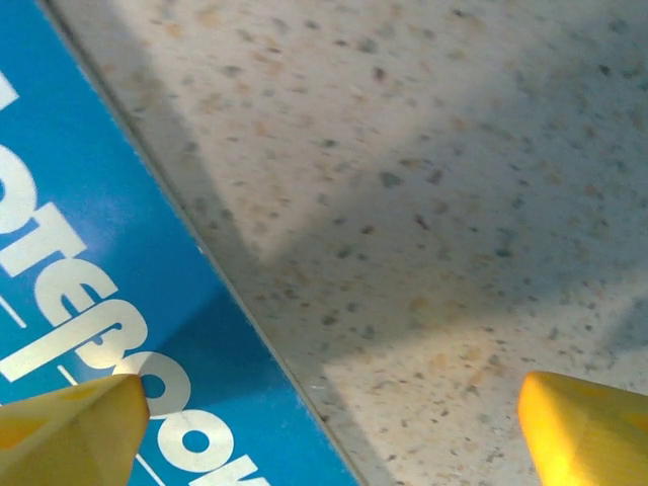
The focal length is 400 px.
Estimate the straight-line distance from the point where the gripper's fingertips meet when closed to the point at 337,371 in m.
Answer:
0.006

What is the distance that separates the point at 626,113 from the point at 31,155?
123 mm

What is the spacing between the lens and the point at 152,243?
0.275 feet

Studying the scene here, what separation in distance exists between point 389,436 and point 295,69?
0.296 ft

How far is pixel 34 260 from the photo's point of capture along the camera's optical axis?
0.08 meters

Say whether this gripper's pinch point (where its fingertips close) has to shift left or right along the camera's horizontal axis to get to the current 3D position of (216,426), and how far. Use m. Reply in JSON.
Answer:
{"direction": "left", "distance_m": 0.028}

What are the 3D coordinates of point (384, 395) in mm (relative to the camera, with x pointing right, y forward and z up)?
(15, 98, -37)

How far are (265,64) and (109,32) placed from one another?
29 millimetres

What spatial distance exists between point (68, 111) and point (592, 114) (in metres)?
0.11

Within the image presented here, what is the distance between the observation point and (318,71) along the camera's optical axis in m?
0.08

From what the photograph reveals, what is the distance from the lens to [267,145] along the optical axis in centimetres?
8.1

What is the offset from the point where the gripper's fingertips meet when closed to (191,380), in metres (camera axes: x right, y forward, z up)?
(-0.033, 0.000, 0.003)

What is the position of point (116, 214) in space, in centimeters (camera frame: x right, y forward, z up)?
(-4.3, 8.2, 0.7)

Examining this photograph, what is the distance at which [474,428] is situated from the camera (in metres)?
0.10

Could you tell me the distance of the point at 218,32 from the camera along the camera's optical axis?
0.07 meters

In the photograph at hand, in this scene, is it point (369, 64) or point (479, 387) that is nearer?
point (369, 64)

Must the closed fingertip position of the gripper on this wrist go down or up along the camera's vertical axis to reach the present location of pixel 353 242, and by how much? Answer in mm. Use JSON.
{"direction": "up", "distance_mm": 36}

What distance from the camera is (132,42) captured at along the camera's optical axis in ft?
0.24

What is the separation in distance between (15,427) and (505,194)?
4.17 inches

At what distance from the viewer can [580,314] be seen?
0.314 feet

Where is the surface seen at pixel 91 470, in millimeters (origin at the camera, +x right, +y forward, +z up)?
(-44, 74, -42)

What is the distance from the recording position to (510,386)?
0.10 m
